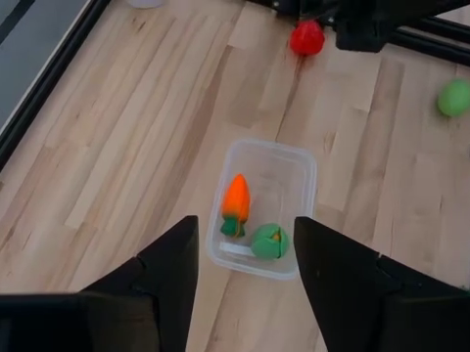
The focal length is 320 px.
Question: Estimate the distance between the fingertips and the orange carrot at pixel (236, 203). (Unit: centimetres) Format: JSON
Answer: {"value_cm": 33.4}

